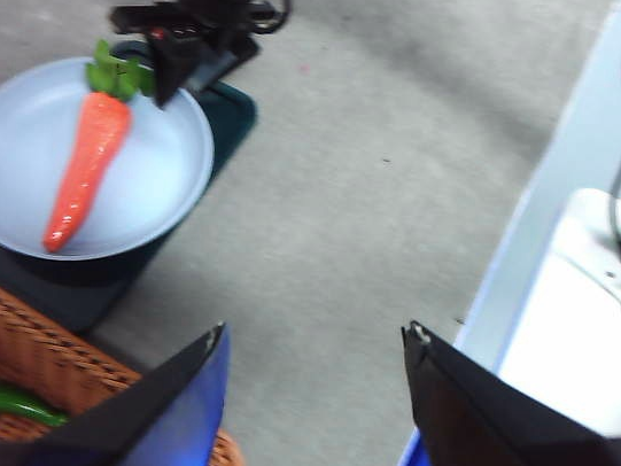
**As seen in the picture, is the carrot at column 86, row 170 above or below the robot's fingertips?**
In the picture, the carrot at column 86, row 170 is above the robot's fingertips.

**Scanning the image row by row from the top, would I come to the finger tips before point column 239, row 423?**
Yes.

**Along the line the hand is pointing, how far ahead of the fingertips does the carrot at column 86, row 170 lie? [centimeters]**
The carrot at column 86, row 170 is 30.3cm ahead.

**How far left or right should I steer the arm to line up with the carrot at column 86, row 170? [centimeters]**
Roughly 18.9cm to the left for the carrot at column 86, row 170.

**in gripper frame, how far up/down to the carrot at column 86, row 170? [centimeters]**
The TCP, moving up or down in the gripper frame to center on the carrot at column 86, row 170, needs to go 2.8cm down.

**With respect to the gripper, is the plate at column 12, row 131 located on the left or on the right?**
Left, judging by the image.

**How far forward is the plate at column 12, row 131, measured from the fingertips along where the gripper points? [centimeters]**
Roughly 34.9cm.

